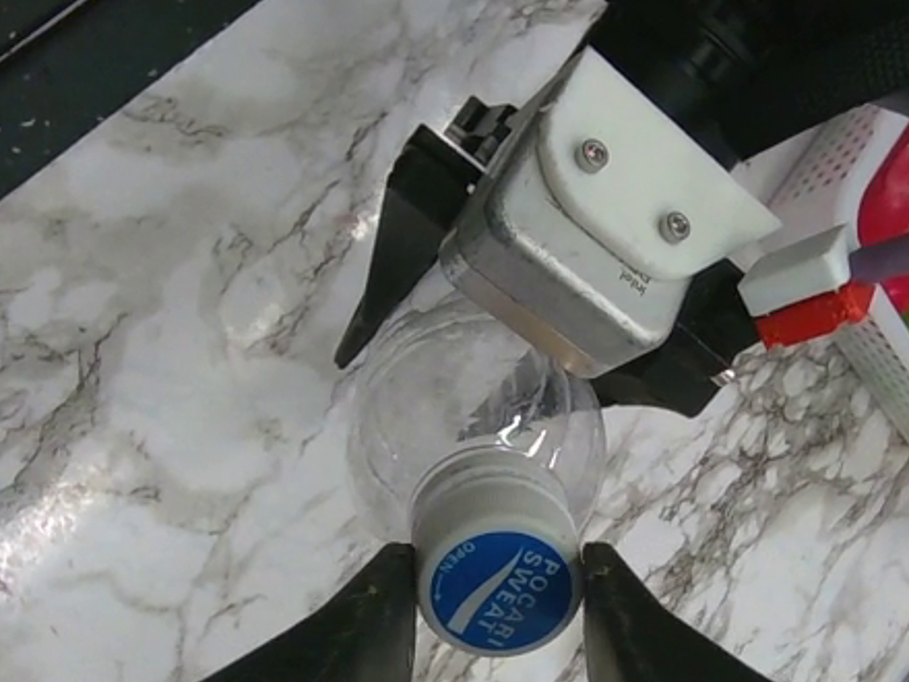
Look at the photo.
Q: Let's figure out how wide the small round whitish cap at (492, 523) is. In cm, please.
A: 2.7 centimeters.
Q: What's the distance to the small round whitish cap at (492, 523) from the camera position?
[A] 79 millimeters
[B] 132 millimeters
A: B
